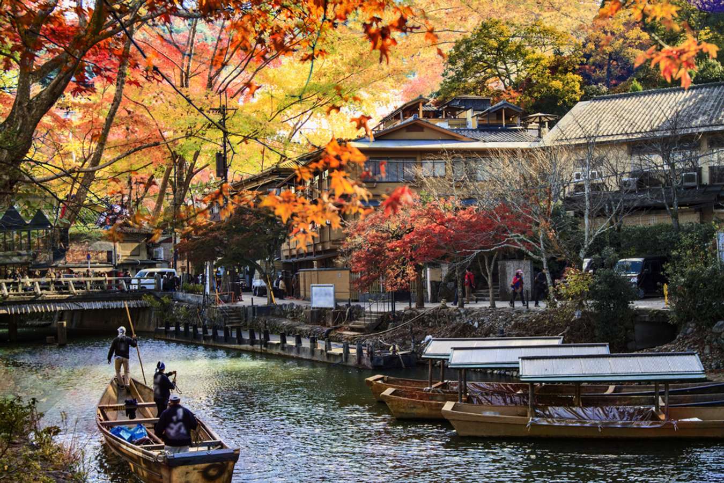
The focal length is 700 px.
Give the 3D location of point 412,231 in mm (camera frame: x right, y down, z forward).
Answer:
(2350, -465, 32750)

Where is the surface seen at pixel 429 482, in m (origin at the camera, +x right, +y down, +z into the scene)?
(1.42, 5.07, 14.73)

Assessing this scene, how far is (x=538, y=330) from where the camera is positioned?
27766 mm

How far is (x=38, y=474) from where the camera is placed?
10.8m

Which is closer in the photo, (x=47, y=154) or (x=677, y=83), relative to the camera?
(x=47, y=154)

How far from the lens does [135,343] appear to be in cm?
2219

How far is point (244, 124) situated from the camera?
2378 cm

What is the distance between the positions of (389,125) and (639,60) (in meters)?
49.4

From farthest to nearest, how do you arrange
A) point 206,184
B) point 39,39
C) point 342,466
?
point 206,184 → point 342,466 → point 39,39

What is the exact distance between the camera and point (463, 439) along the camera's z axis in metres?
18.1

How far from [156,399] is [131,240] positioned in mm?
48682

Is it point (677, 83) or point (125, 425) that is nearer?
point (125, 425)

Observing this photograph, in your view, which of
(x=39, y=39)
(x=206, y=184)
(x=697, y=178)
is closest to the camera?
(x=39, y=39)

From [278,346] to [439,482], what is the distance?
802 inches

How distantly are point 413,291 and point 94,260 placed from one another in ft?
101

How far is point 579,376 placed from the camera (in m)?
17.1

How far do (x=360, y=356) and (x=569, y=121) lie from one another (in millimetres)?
24642

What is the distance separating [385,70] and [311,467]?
16.0 meters

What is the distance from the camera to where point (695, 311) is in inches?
912

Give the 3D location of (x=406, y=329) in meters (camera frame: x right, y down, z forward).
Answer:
(2.12, 4.14, 33.03)

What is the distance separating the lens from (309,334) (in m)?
37.0

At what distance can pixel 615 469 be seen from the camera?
1506 centimetres

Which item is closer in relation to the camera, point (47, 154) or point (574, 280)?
point (574, 280)
